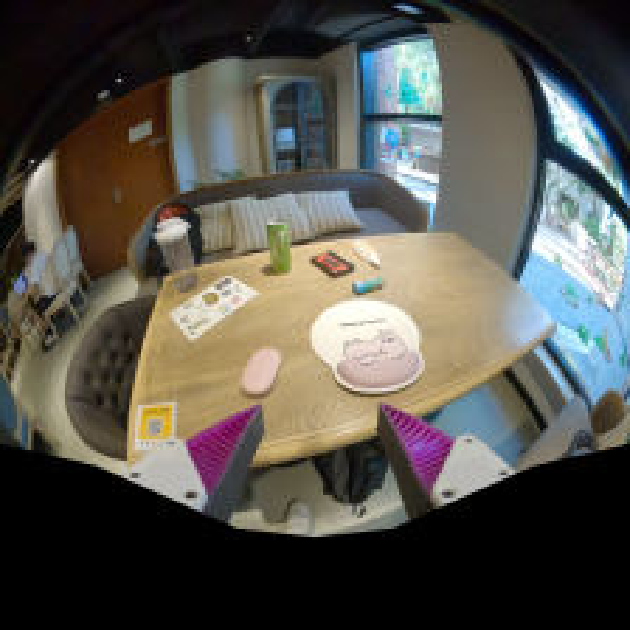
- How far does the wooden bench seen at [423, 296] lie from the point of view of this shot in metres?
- 0.589 metres or so.
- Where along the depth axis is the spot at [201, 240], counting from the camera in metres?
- The spot at [201, 240] sits about 1.295 metres away.
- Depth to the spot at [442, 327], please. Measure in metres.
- It's about 0.503 metres away.
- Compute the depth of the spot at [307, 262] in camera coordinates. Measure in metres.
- The camera is 0.723 metres from the spot at [307, 262].
